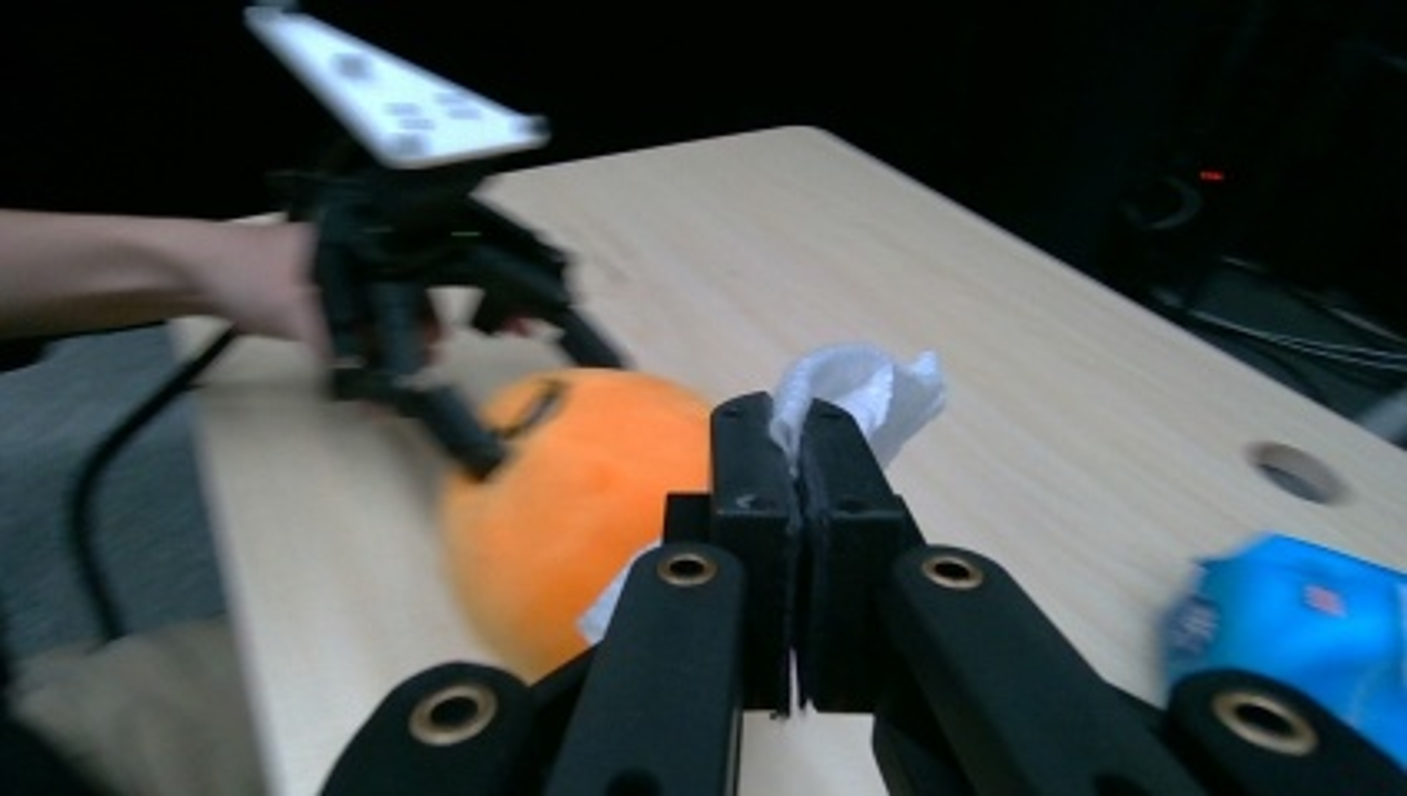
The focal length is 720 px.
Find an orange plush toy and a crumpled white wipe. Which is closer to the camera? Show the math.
Orange plush toy: at (572, 482), depth ~ 24.0 cm
Crumpled white wipe: at (854, 386), depth ~ 11.8 cm
Comparison: 11.8 < 24.0
Answer: crumpled white wipe
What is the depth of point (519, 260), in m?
0.31
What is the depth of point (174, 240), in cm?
31.7
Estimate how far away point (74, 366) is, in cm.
136.2
